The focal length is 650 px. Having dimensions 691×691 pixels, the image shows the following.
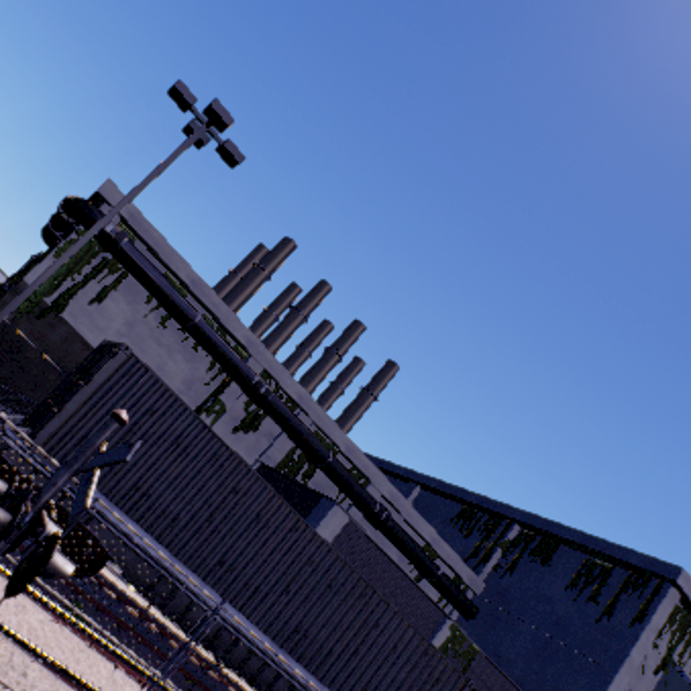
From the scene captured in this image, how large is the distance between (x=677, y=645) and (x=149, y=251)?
32.2m

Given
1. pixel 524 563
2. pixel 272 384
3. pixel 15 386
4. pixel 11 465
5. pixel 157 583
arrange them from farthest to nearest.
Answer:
pixel 524 563 > pixel 272 384 > pixel 15 386 > pixel 157 583 > pixel 11 465

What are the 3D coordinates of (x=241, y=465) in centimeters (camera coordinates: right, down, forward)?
(-226, 257, 1364)

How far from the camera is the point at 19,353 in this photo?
89.0ft

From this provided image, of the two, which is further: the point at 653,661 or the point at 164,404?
the point at 653,661

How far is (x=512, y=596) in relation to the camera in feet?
126

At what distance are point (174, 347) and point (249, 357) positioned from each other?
149 inches

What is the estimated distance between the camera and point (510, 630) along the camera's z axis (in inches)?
1449

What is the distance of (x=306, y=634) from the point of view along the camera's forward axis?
1457cm

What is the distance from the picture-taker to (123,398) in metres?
12.3

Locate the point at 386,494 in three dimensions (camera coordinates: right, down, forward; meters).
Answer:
(2.04, 8.17, 36.01)

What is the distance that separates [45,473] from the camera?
1147 cm

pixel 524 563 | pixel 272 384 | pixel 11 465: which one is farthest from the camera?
pixel 524 563

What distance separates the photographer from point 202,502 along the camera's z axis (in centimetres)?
1326

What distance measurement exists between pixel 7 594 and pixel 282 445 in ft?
99.1

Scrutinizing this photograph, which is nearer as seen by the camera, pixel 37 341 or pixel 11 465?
pixel 11 465

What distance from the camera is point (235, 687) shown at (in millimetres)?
16190

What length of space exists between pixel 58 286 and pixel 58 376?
4.03m

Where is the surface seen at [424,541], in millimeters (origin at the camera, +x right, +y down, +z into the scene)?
(4352, 11282, 38065)

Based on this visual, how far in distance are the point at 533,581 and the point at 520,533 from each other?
11.9 feet

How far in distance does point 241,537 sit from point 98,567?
2.96m

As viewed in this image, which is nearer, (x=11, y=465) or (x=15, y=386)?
(x=11, y=465)

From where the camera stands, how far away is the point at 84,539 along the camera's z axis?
12038 millimetres
